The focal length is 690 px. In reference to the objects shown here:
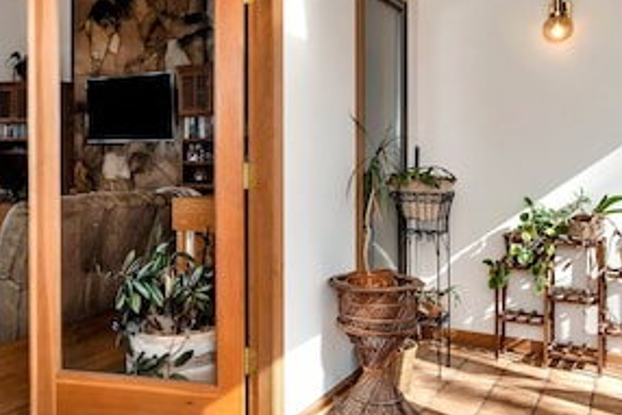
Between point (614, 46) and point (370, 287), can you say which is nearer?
point (370, 287)

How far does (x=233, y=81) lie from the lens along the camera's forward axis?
2.78 metres

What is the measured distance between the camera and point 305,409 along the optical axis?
3199 millimetres

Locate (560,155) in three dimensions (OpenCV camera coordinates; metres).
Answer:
(1.47, -0.33, 4.44)

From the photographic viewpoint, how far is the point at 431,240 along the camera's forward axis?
184 inches

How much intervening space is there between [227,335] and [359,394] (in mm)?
739

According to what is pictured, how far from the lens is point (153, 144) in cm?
368

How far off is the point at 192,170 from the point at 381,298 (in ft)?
3.31

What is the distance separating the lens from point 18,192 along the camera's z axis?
28.0 ft

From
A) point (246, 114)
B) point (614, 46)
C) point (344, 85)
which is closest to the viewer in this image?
point (246, 114)

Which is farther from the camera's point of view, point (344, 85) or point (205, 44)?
point (344, 85)

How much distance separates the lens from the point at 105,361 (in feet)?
9.82

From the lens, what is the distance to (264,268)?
2.82 metres

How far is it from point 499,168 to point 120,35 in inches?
99.7

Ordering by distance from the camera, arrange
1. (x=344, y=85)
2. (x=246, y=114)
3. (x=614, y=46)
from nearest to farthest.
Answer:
(x=246, y=114), (x=344, y=85), (x=614, y=46)

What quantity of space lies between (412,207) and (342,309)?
0.99m

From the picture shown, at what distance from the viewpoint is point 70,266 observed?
297 cm

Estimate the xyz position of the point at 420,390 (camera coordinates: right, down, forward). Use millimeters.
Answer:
(541, 935, 3804)

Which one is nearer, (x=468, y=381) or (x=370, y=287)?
(x=370, y=287)

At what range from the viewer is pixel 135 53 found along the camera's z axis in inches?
132

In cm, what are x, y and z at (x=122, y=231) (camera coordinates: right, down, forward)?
(-87, 11, 313)

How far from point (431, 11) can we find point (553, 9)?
0.74m

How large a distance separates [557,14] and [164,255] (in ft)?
9.10
